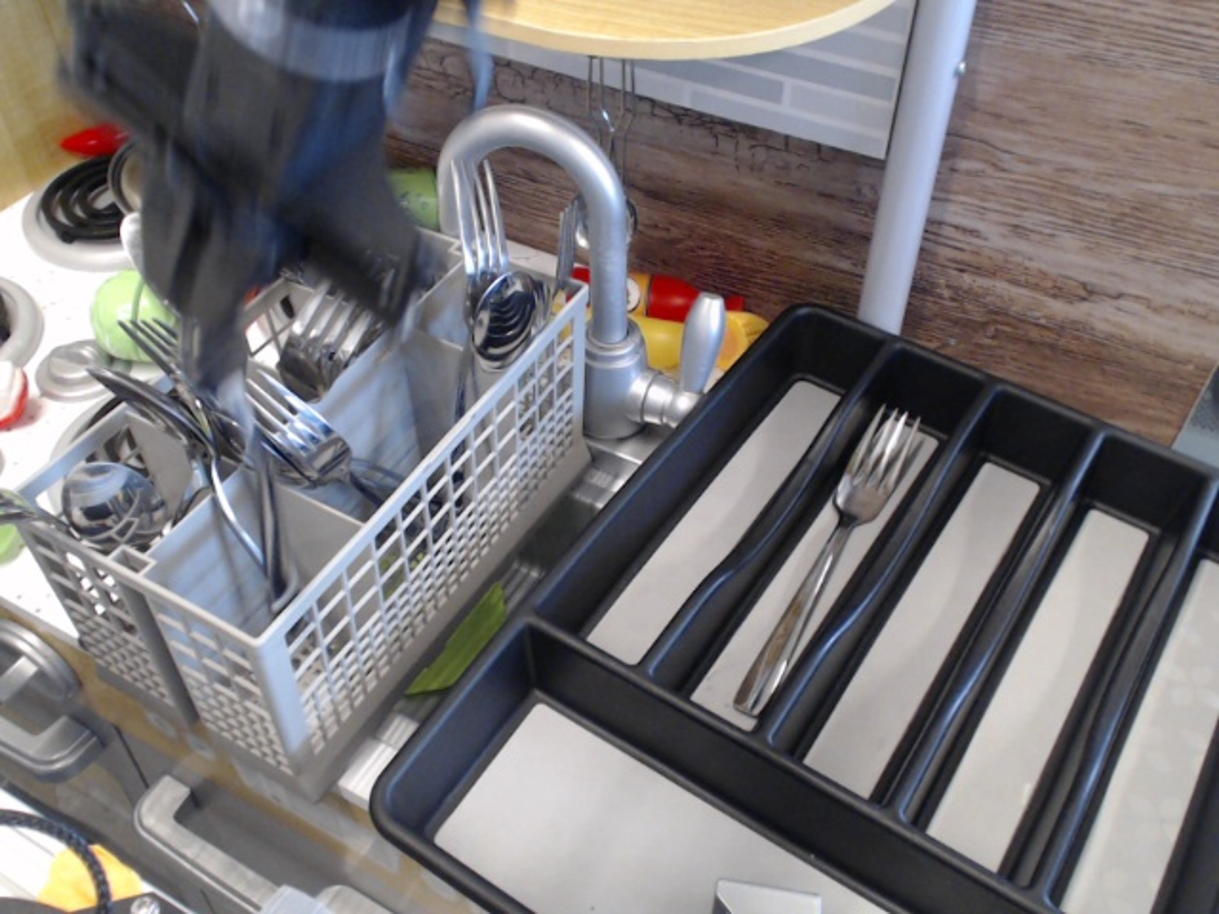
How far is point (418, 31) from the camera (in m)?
0.259
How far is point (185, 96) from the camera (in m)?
0.251
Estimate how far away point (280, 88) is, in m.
0.236
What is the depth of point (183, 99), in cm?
25.1
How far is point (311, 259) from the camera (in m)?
0.275
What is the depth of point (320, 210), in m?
0.256
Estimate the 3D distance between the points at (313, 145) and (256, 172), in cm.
1.5
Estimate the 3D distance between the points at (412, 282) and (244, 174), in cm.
4.7
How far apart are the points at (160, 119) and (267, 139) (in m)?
0.039
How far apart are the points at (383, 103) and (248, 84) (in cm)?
4.1
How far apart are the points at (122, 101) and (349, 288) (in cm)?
6.6
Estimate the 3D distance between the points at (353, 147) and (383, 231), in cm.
2.4
